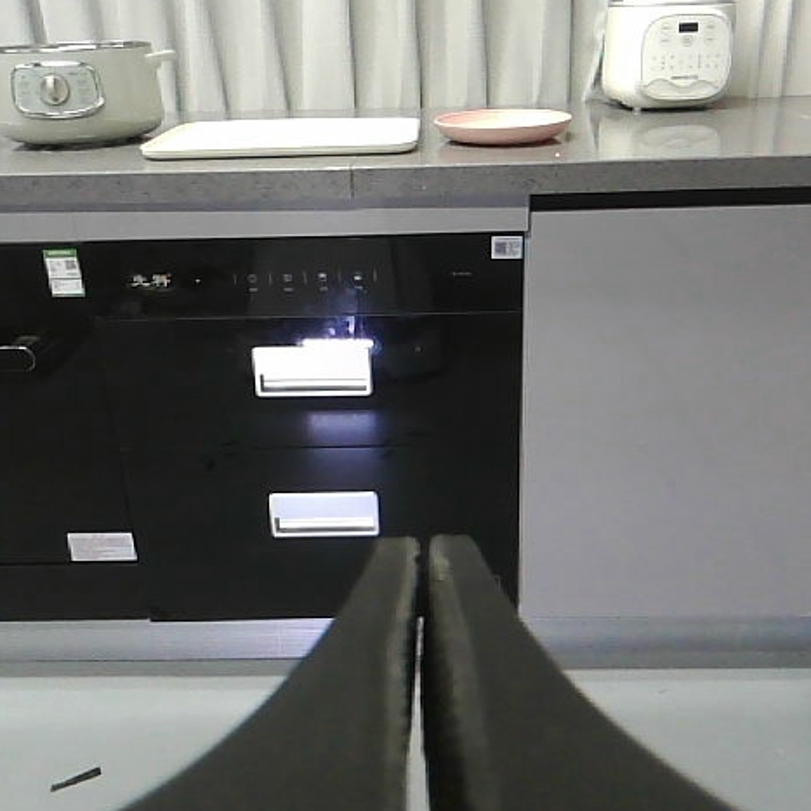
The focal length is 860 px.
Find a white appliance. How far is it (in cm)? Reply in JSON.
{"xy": [665, 44], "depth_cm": 140.6}
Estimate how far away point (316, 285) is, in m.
1.154
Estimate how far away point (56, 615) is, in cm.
140.0
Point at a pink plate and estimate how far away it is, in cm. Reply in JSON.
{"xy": [492, 134], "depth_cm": 116.6}
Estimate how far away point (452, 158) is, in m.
1.120
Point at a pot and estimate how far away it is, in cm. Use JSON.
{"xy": [56, 92], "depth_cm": 127.5}
